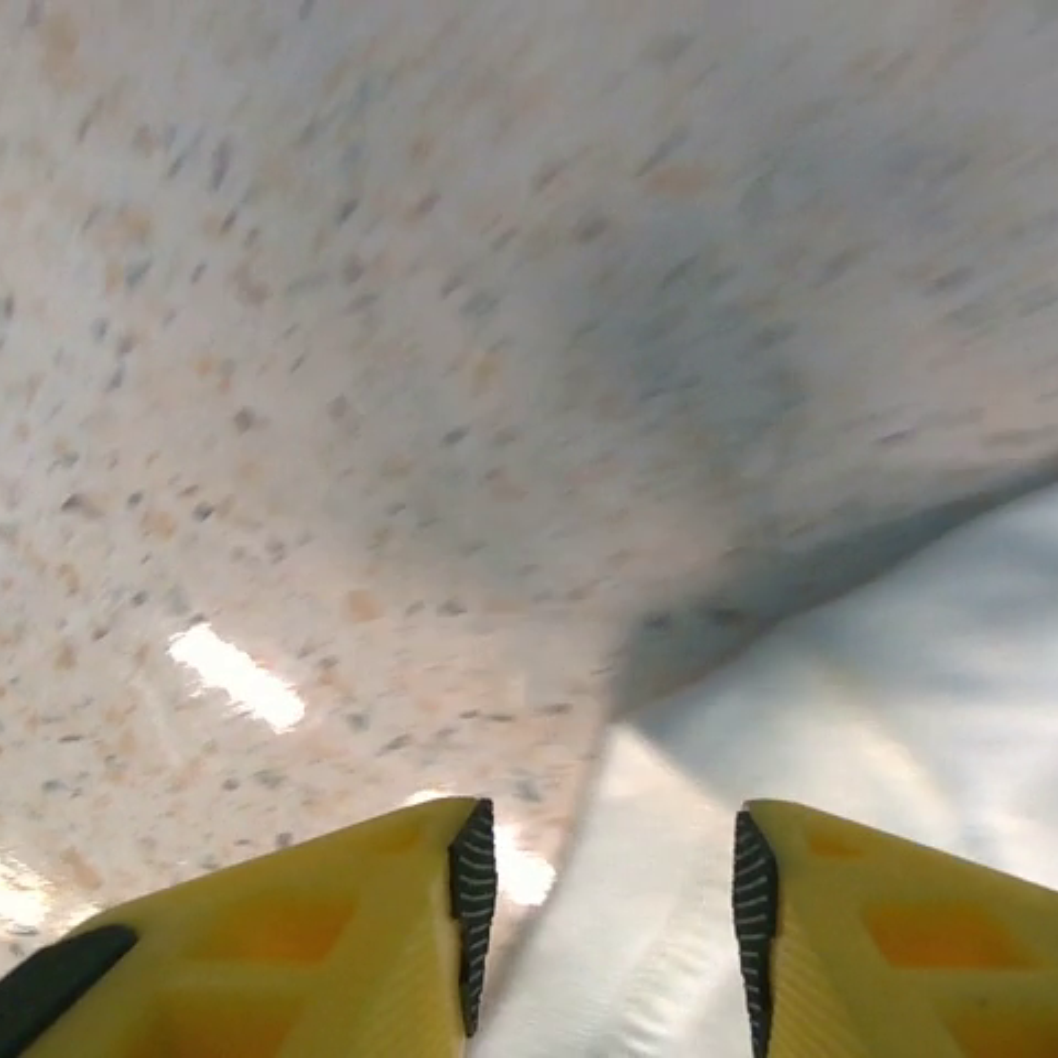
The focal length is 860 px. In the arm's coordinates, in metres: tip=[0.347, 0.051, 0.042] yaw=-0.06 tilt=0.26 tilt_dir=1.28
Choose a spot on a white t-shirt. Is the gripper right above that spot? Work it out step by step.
White t-shirt: pixel (1041, 730)
Going straight down, the gripper lands at: (600, 723)
Error right in the picture ≈ 0.063 m
Error up in the picture ≈ -0.002 m
Picture right, in the arm's axes = (cos(yaw), sin(yaw)) = (cos(-0.06), sin(-0.06)) = (0.998, -0.060)
Picture up, in the arm's axes = (-sin(yaw), cos(yaw)) = (0.060, 0.998)
Move = error right × picture right + error up × picture up = 0.063 × (0.998, -0.060) + (-0.002) × (0.060, 0.998) = (0.063, -0.006) m
Target = tip + move = (0.347, 0.051) + (0.063, -0.006) = (0.410, 0.045) m
Distance to move = √(0.063² + (-0.006)²) = 0.063 m
Lined up (within 0.02 m)? 0.063 ≥ 0.02, so no
